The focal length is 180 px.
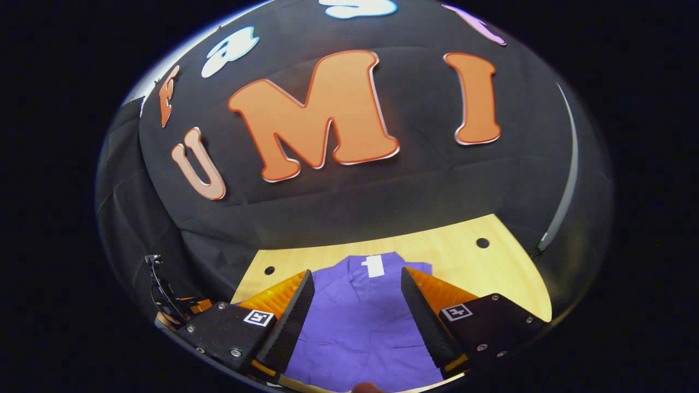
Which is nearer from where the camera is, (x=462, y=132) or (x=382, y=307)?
(x=462, y=132)

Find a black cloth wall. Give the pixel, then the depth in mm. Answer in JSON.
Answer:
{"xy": [382, 207], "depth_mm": 541}

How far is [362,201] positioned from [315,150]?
217 millimetres

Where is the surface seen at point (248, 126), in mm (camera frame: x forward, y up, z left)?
(340, 208, 247)

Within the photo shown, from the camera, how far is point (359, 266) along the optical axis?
56.8 cm

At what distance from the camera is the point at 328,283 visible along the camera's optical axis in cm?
52.0

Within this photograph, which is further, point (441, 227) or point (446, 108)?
point (441, 227)

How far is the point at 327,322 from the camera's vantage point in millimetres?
384

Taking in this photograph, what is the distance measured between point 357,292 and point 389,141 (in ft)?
1.566

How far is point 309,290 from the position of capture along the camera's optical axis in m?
0.127

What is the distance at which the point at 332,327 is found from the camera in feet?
1.190

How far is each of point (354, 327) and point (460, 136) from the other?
628mm

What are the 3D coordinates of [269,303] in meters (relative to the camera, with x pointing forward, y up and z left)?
(0.087, -0.074, 0.052)

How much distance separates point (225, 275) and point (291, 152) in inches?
36.77

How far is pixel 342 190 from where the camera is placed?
19.20 inches

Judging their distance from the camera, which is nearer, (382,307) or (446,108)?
(446,108)

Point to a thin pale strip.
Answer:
(572, 170)

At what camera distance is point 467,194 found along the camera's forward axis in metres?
0.501

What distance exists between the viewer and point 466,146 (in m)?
0.377
